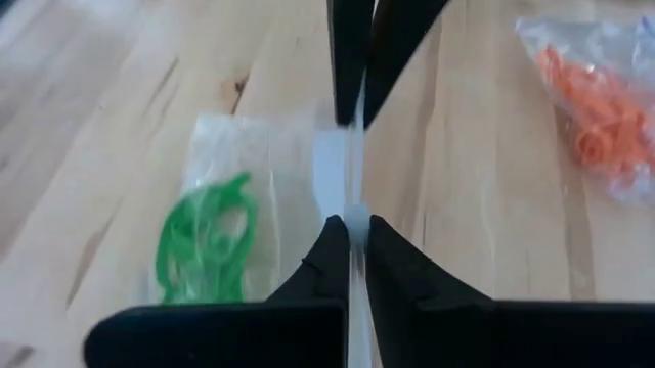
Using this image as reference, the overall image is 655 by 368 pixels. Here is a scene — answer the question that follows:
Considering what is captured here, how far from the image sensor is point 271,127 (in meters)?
0.217

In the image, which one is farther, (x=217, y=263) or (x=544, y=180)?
(x=544, y=180)

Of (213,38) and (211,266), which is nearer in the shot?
(211,266)

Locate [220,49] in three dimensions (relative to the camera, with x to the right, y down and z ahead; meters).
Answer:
(-0.076, -0.097, 0.240)

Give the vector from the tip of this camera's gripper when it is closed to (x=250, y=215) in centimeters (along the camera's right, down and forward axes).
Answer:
(-5.4, 0.0, 8.3)

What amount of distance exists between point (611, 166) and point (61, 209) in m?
0.325

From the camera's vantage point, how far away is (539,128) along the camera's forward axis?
0.234m

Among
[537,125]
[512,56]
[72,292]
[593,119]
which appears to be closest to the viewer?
[72,292]

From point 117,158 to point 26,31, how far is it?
0.428 ft

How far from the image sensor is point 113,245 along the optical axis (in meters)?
0.179

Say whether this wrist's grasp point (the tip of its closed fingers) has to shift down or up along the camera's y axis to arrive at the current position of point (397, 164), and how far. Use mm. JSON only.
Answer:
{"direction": "up", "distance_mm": 31}

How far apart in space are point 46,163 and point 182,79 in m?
0.095

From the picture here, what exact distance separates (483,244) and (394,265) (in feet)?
0.474

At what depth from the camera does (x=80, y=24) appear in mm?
240

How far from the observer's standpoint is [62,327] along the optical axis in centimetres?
16.2

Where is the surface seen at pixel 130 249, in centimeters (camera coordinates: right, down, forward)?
(-10.6, 3.6, 17.9)

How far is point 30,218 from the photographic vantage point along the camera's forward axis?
0.596ft

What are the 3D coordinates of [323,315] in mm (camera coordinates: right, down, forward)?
(0, 14, 35)

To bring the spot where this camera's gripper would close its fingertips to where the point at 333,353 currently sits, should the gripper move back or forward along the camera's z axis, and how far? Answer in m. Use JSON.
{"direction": "back", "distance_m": 0.072}

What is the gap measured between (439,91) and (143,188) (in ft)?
0.678

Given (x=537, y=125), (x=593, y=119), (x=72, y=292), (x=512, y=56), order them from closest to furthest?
(x=72, y=292) < (x=593, y=119) < (x=537, y=125) < (x=512, y=56)

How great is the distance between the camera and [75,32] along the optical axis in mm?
236

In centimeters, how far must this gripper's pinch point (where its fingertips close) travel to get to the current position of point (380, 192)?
9.9

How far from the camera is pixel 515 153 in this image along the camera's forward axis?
0.223 meters

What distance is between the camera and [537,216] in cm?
20.6

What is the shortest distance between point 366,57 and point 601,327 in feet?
0.267

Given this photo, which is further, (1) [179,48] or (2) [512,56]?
(2) [512,56]
